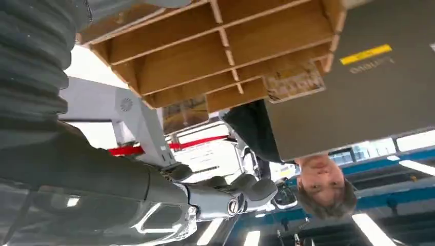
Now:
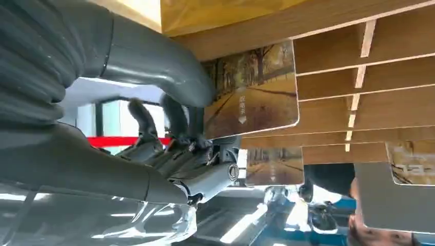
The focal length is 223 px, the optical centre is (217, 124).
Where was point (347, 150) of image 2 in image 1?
[241, 92]
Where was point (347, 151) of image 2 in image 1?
[242, 93]
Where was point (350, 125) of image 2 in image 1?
[230, 64]
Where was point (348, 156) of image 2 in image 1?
[245, 96]
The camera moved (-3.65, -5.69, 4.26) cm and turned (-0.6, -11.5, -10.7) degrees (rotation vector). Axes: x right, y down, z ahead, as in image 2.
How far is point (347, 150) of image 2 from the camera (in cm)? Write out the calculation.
Same point in image 1: (241, 92)
Lens distortion: small
With the camera's turn undone = (241, 92) rotated by (0.6, 11.5, 10.7) degrees = (294, 98)
Disparity in x = 294 − 347 = -53 px
Pixels from centre = 294 − 217 = 77 px
Depth = (focal length × move right − pixels from centre × move ahead) ÷ disparity = (223 × (-3.65) − 77 × 4.26) ÷ (-53) = (-813.95 − 328.02) ÷ (-53) = -1141.97 ÷ (-53) = 21.5 cm
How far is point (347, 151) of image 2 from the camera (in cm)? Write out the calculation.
Same point in image 1: (242, 93)
Lens distortion: small
With the camera's turn undone = (242, 93) rotated by (0.6, 11.5, 10.7) degrees = (295, 99)
Disparity in x = 295 − 347 = -52 px
Pixels from centre = 295 − 217 = 78 px
Depth = (focal length × move right − pixels from centre × move ahead) ÷ disparity = (223 × (-3.65) − 78 × 4.26) ÷ (-52) = (-813.95 − 332.28) ÷ (-52) = -1146.23 ÷ (-52) = 22.0 cm
